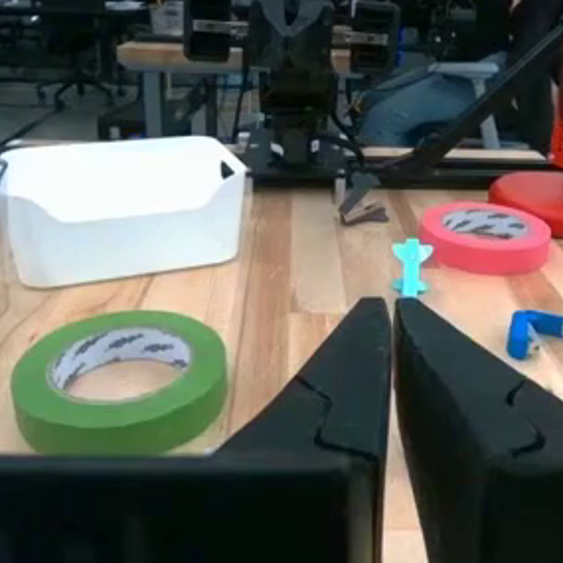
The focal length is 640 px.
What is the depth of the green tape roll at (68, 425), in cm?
35.0
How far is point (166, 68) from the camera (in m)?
1.92
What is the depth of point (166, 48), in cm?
192.4
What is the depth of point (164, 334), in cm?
40.9
